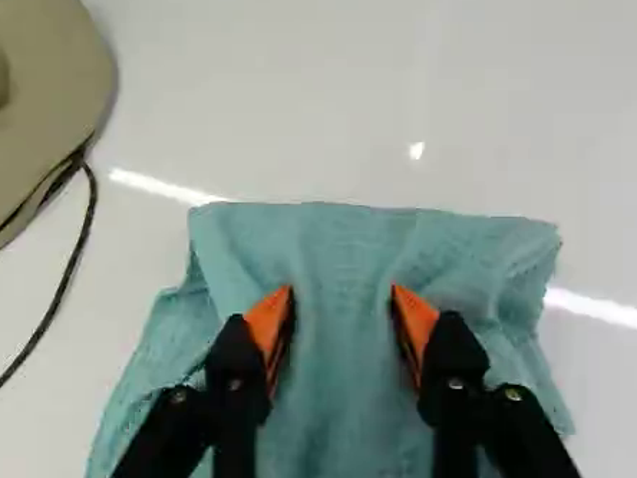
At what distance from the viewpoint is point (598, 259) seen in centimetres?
20.3

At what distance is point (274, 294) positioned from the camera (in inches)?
6.98

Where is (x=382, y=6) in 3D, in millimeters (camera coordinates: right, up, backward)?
(63, 227, -332)

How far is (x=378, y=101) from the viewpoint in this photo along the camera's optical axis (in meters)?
0.276

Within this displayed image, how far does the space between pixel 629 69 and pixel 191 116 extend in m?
0.369

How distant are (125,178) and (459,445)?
26.8 centimetres

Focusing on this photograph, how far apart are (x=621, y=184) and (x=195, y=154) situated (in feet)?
1.011

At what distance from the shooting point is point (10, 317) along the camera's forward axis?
22.0 cm

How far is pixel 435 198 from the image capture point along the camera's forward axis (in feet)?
0.759

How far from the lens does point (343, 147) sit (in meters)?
0.258

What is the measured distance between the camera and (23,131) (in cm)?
26.6

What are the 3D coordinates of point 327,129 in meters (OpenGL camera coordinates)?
(0.008, 0.084, -0.267)

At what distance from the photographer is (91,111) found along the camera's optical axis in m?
0.285

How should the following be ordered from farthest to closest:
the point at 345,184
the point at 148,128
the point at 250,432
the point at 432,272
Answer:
the point at 148,128 → the point at 345,184 → the point at 432,272 → the point at 250,432

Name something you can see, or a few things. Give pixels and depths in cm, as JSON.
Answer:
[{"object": "green towel", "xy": [347, 257], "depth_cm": 20.3}]

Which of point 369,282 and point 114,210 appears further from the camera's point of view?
point 114,210

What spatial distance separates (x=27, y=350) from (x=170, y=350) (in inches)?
3.65

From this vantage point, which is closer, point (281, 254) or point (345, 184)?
point (281, 254)
